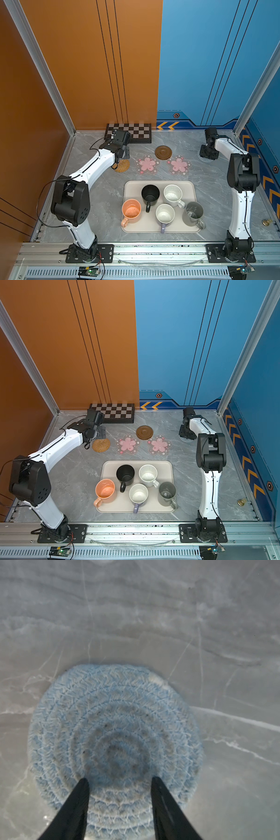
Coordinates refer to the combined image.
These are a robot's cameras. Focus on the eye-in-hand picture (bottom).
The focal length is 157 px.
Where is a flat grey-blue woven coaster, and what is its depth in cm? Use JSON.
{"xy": [115, 717], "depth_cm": 9.5}
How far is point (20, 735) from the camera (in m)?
0.099
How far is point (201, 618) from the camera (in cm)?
9.4
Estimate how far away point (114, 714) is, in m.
0.095
